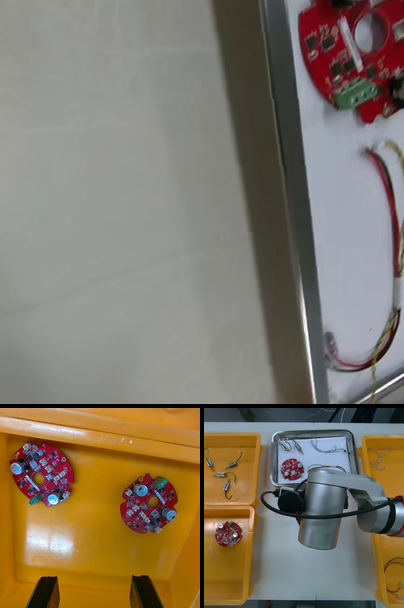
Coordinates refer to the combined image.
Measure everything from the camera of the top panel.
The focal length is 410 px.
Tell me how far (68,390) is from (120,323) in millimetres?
43

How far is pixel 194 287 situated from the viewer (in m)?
0.217

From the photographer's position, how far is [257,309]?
239 mm

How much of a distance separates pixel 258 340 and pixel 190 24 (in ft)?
0.583

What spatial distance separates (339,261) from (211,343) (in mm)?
95

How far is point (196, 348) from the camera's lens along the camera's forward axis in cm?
22.6

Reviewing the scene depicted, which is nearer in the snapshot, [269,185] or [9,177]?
[9,177]

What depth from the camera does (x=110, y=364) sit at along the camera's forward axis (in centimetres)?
20.4

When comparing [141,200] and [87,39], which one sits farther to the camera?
[141,200]

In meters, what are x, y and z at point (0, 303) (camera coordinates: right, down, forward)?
(-0.088, 0.045, 0.175)

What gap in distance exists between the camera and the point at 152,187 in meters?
0.194

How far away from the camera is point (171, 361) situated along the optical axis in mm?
220

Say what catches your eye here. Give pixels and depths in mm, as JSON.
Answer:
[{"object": "board", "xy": [376, 14], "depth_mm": 216}]

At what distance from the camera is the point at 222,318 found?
23.0cm

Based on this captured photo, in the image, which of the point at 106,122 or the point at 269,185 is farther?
the point at 269,185

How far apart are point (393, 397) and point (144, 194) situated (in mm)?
257

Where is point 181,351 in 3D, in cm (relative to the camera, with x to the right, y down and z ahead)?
(-1.1, 8.3, 22.1)

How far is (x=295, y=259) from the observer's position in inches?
8.71
